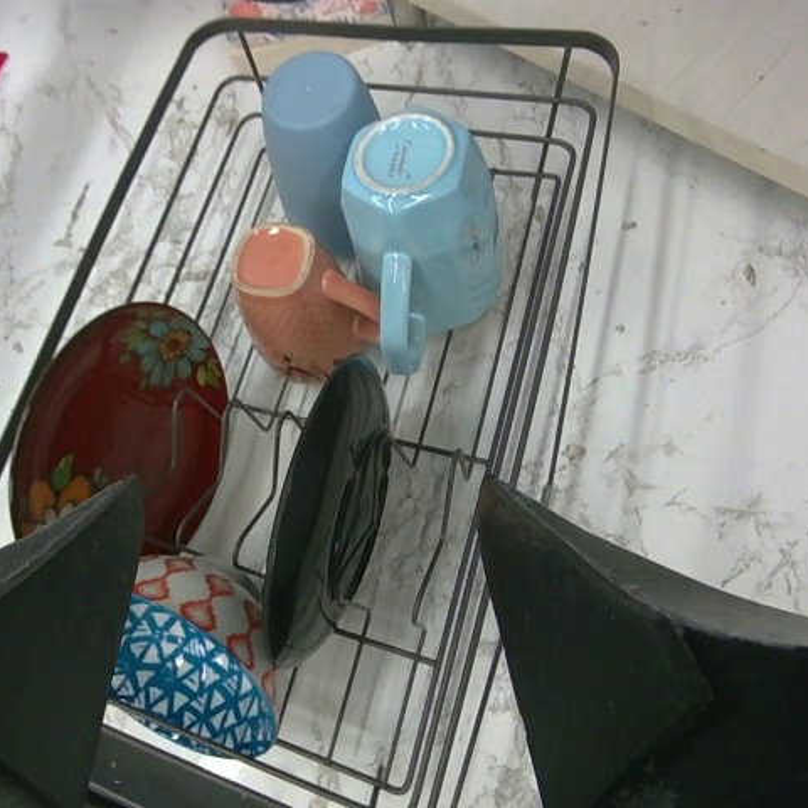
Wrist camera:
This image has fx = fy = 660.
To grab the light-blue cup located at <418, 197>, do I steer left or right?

right

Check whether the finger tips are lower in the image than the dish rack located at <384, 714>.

no

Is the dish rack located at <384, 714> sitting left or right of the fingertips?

right

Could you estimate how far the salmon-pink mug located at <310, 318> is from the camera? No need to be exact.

34 cm

